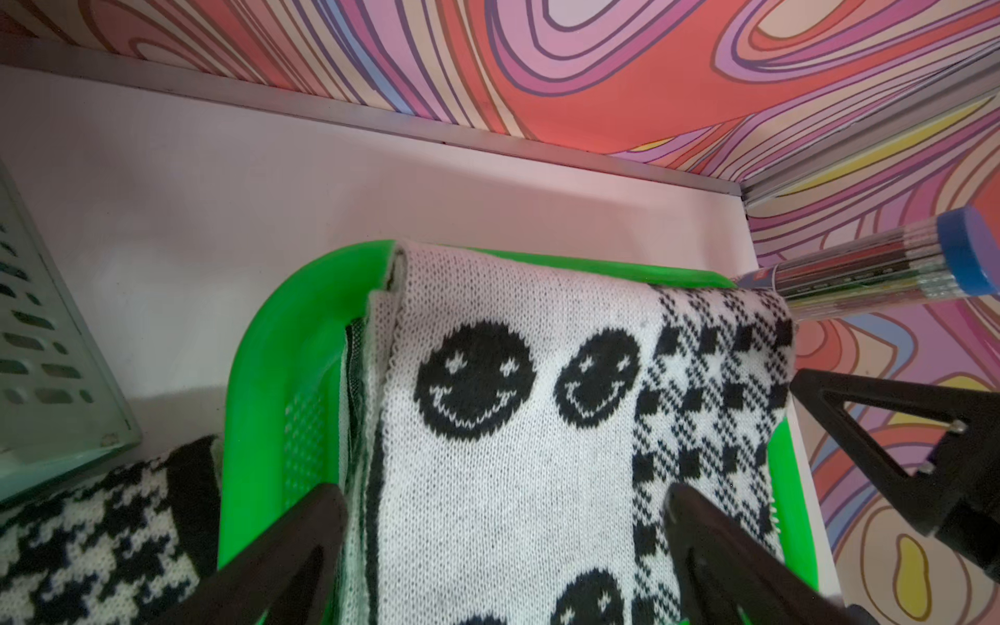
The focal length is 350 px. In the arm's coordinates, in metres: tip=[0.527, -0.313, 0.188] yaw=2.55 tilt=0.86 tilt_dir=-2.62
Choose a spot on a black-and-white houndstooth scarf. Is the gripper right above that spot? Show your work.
Black-and-white houndstooth scarf: at (109, 550)
Spot straight below the gripper: (421, 467)
Gap right in the image ~ -0.116 m
Gap up in the image ~ -0.026 m
Image right, in the arm's axes = (cos(yaw), sin(yaw)) = (cos(2.55), sin(2.55)) = (-0.830, 0.558)
Image up, in the arm's axes = (-sin(yaw), cos(yaw)) = (-0.558, -0.830)
Move = gap right * image right + gap up * image up = -0.116 * (-0.830, 0.558) + (-0.026) * (-0.558, -0.830) = (0.111, -0.043) m
Target = tip + move = (0.527, -0.313) + (0.111, -0.043) = (0.638, -0.356) m
Distance to move = sqrt(0.111**2 + (-0.043)**2) = 0.119 m
Lined up (within 0.02 m)? 0.119 >= 0.02, so no
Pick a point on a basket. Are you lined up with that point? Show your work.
Basket: at (283, 428)
Spot straight below the gripper: (421, 467)
Gap right in the image ~ -0.059 m
Gap up in the image ~ 0.018 m
Image right, in the arm's axes = (cos(yaw), sin(yaw)) = (cos(2.55), sin(2.55)) = (-0.830, 0.558)
Image up, in the arm's axes = (-sin(yaw), cos(yaw)) = (-0.558, -0.830)
Move = gap right * image right + gap up * image up = -0.059 * (-0.830, 0.558) + 0.018 * (-0.558, -0.830) = (0.039, -0.048) m
Target = tip + move = (0.527, -0.313) + (0.039, -0.048) = (0.566, -0.361) m
Distance to move = sqrt(0.039**2 + (-0.048)**2) = 0.062 m
Lined up (within 0.02 m)? 0.062 >= 0.02, so no
